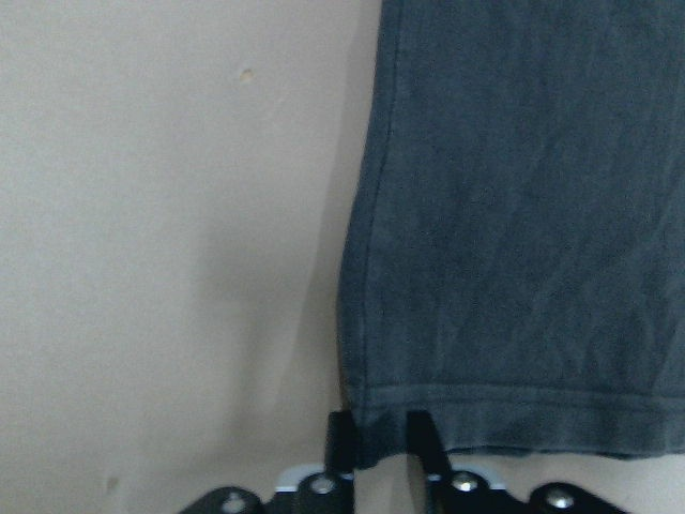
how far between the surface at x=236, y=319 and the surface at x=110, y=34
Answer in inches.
3.3 in
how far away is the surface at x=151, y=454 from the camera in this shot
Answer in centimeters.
12.8 cm
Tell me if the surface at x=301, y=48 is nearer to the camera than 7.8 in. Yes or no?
Yes
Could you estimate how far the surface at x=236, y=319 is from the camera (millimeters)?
138 mm
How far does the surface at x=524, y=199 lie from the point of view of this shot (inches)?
6.9 in
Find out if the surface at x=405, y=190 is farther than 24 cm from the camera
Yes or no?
No
